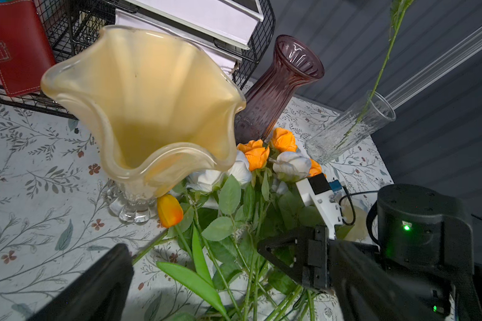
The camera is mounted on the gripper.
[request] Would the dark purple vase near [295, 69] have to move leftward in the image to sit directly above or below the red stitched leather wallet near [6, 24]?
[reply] yes
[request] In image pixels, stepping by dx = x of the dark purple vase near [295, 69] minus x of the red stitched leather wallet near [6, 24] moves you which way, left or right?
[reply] right
